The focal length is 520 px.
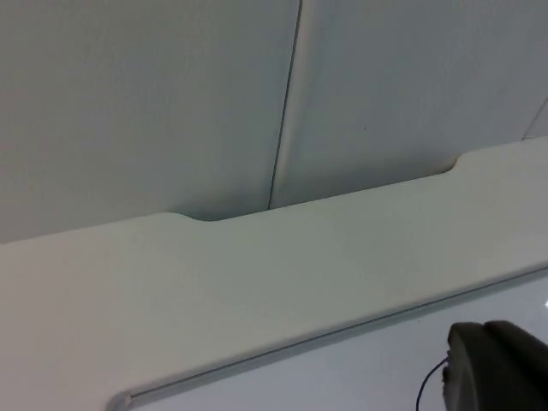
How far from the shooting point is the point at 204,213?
0.65 metres

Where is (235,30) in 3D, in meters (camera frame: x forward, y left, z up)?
(0.472, 0.038, 0.165)

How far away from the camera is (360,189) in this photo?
0.74 m

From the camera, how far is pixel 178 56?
46.8 cm

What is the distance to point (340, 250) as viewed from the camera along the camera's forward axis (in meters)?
0.60

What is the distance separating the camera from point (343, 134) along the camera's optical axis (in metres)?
0.64

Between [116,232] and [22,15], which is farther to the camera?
[116,232]

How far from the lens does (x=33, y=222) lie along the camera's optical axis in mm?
547

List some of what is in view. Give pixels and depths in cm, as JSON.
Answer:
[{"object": "desk", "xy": [214, 275], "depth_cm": 56.2}]

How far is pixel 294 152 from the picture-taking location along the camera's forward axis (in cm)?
62.9

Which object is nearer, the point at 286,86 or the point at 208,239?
the point at 286,86

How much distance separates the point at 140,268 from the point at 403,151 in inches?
14.95

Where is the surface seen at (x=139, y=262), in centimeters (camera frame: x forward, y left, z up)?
(56.1, 14.7, -5.1)

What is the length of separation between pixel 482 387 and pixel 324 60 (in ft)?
1.59

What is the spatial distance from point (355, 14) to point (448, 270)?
0.979 feet

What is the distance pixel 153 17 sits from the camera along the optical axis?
43.2 centimetres

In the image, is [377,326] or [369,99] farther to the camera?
[369,99]

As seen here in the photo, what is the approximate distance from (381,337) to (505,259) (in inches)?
8.04
